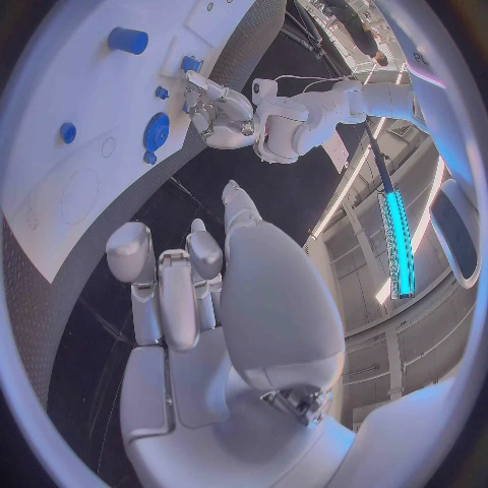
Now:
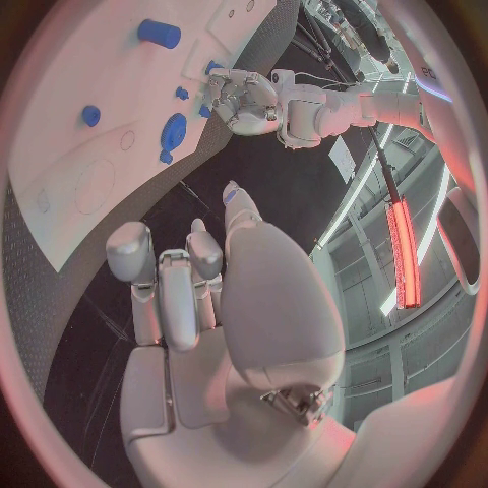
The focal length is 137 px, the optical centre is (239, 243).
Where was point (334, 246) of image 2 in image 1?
[329, 236]
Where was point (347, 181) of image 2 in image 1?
[340, 171]
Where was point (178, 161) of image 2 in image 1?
[164, 159]
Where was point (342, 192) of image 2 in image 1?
[335, 182]
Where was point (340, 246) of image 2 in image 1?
[334, 235]
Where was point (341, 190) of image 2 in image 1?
[334, 180]
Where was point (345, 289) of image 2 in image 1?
[340, 277]
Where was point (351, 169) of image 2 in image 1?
[344, 159]
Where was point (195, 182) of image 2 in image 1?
[186, 178]
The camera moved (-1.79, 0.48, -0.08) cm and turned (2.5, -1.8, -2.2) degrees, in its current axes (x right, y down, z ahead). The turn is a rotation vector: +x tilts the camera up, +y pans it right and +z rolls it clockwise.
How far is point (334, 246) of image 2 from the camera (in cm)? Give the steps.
Match in image 1: (329, 236)
Lens distortion: too large to triangulate
Depth by eye ≈ 269.4 cm
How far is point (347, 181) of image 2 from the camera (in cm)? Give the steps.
Match in image 1: (340, 171)
Lens distortion: too large to triangulate
Depth by eye ≈ 99.9 cm
